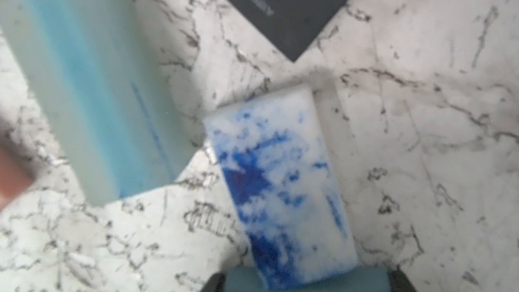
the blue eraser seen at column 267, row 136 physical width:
0.024 m.
